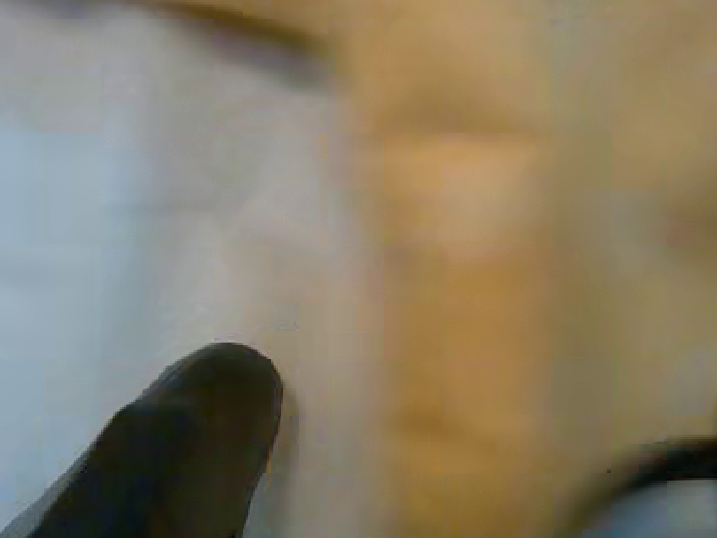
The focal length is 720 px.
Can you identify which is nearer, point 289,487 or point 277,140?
point 289,487

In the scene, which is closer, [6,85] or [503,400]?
[503,400]

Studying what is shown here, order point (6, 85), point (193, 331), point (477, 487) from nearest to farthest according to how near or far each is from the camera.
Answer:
point (477, 487)
point (193, 331)
point (6, 85)

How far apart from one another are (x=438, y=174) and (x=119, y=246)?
0.179 feet

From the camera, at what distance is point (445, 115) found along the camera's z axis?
0.095 metres

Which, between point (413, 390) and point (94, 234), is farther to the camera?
point (94, 234)

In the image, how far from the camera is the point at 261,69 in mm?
138

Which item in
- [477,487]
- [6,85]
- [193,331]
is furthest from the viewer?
[6,85]

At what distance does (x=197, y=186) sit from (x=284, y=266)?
22 mm

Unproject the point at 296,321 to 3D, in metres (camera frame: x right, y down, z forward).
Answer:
(-0.009, 0.008, 0.111)

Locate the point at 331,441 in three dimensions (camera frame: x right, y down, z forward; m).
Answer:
(-0.004, 0.024, 0.100)

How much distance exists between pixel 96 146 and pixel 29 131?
12 mm

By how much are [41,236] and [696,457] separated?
10.3 cm

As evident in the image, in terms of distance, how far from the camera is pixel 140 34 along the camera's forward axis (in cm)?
14.5

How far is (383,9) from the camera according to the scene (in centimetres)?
10.0

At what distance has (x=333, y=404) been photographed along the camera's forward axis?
103 millimetres

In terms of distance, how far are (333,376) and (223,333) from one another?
0.062 ft

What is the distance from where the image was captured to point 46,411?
0.106 metres

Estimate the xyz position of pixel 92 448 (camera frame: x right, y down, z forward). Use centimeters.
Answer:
(-2.6, 1.8, 7.3)

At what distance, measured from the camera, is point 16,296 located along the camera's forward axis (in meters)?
0.115

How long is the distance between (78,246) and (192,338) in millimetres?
24

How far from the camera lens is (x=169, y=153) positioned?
12.9cm

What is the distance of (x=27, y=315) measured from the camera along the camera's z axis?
0.372 feet
